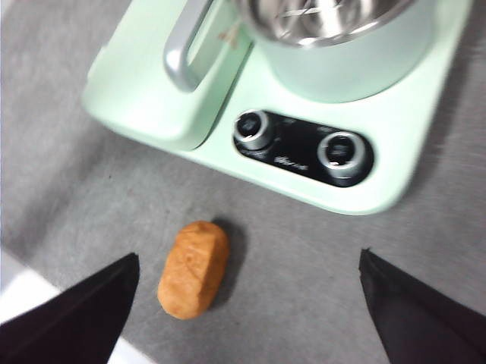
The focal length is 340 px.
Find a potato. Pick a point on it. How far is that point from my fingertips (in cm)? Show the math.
Where the fingertips would meet: at (251, 262), depth ~ 12.3 cm
Potato: at (193, 273), depth ~ 31.5 cm
Ahead = object depth - fingertip depth = 31.5 - 12.3 = 19.2 cm
Right of the fingertips ~ -5.2 cm
Down from the fingertips ~ 5.6 cm
Distance = sqrt(ahead**2 + right**2 + down**2) = sqrt(19.2**2 + (-5.2)**2 + 5.6**2) = 20.7 cm
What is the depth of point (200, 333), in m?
0.34
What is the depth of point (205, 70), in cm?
32.8
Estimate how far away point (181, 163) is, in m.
0.42
